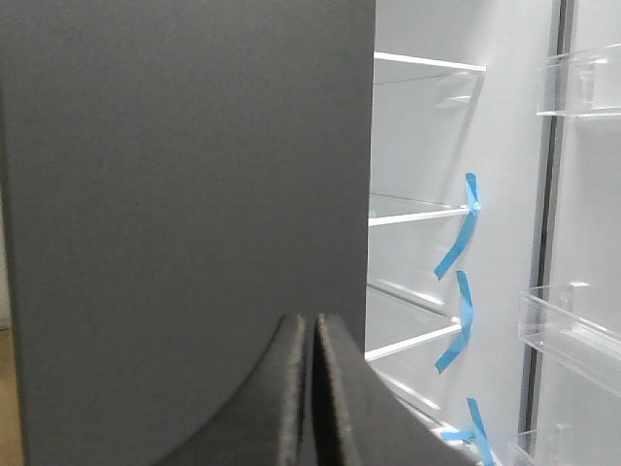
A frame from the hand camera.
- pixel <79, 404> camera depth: 14.8 inches
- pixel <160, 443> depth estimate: 16.9 inches
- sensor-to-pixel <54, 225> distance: 13.4 inches
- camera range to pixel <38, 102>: 12.6 inches
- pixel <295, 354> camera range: 3.6 inches
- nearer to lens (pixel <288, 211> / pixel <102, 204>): pixel <102, 204>
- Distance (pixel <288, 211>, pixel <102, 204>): 6.5 inches
